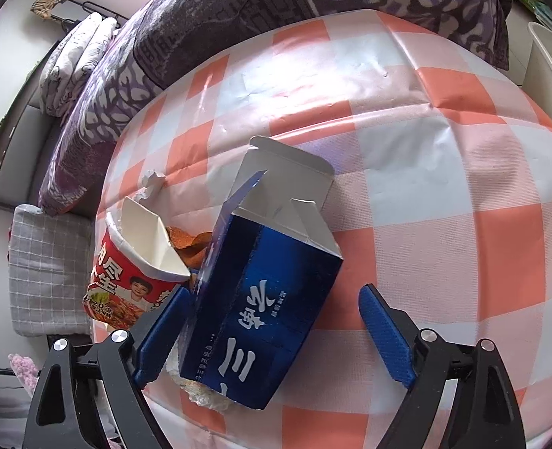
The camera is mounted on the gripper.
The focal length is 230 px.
i need the depth for the blue box at pixel <263, 304>
[millimeters] No need to be exact.
Answer: About 104 millimeters.
If I'm looking through this camera, how far away is pixel <189, 328>, in millimeters? No need to be exact.
Answer: About 115 millimeters.
From where this photo was taken, how far away is pixel <426, 346>, in millimeters? No need to be exact.
Answer: Roughly 61 millimeters.
How far into the scene is pixel <139, 100>, counting from the camera, in millimeters? No need to be exact.
Answer: It's about 316 millimeters away.
whether pixel <325, 130> is farther from the viewer than pixel <331, 379>
(yes/no)
Answer: yes
How far away from the viewer does pixel <178, 389> sit, in millimeters? No need to be exact.
Answer: 166 millimeters or so.
